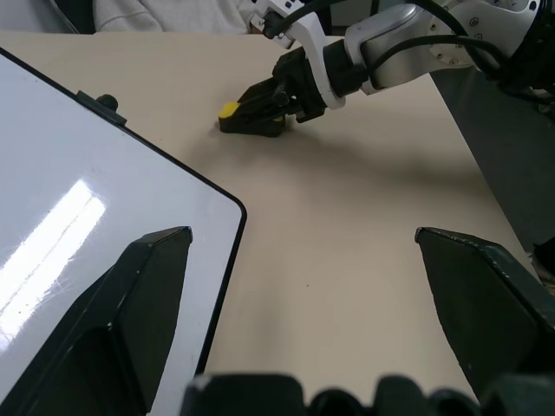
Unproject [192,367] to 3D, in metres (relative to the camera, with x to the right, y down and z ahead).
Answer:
(-0.043, 0.081, 0.174)

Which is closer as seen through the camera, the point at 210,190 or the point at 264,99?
the point at 210,190

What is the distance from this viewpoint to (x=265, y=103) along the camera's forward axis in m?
0.327

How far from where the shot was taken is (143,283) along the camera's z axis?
0.225 feet

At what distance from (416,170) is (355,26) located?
140 millimetres

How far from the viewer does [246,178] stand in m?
0.309

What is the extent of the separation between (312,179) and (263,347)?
16.0cm

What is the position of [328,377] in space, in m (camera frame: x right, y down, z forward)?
(0.028, 0.092, 0.186)

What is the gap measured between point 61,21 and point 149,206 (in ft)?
2.938

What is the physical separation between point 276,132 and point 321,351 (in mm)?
227

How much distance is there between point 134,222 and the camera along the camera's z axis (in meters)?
0.202

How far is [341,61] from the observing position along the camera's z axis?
29.3 cm

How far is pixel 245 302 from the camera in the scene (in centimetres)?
21.7

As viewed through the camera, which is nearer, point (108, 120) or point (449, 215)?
point (108, 120)

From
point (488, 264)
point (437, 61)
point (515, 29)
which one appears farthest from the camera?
point (437, 61)

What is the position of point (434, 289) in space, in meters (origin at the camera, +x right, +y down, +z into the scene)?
(0.043, 0.022, 0.093)

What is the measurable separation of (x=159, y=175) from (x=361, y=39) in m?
0.199

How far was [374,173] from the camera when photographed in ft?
1.035

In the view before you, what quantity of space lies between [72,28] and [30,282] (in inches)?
36.40

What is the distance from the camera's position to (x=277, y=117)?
1.110ft

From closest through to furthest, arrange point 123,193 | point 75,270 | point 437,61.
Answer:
point 75,270 < point 123,193 < point 437,61

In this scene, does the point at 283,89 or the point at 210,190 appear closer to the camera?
the point at 210,190

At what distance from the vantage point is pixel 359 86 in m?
0.304
